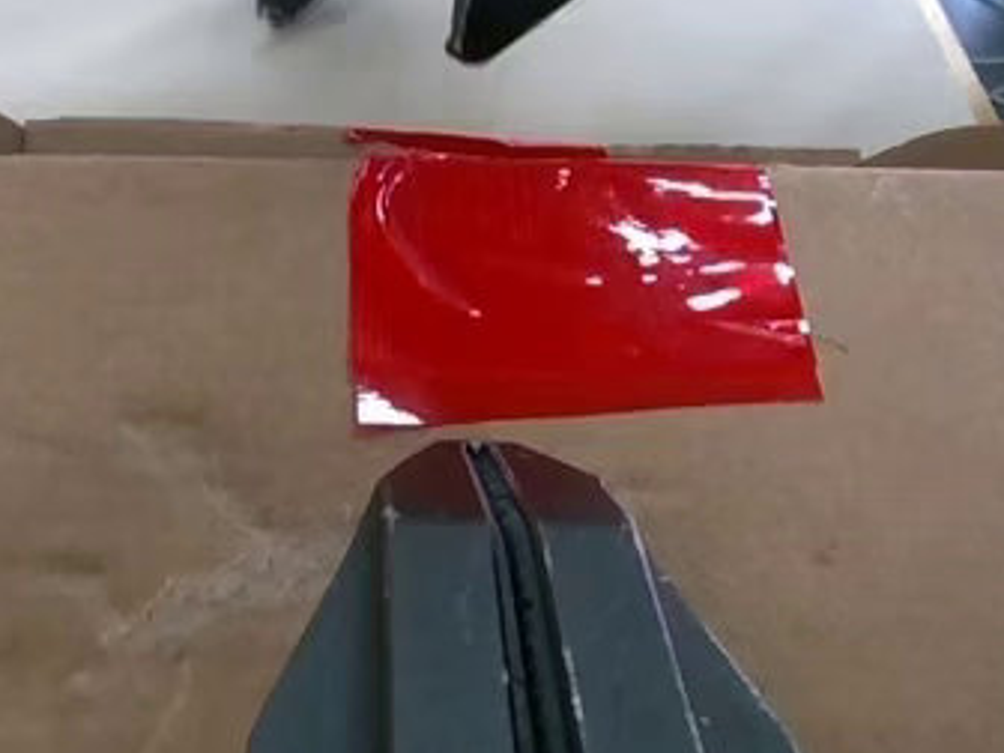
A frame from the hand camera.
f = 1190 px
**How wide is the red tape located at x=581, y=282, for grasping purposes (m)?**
Just about 0.048 m.

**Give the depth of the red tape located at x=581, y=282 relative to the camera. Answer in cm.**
12.2 cm from the camera.

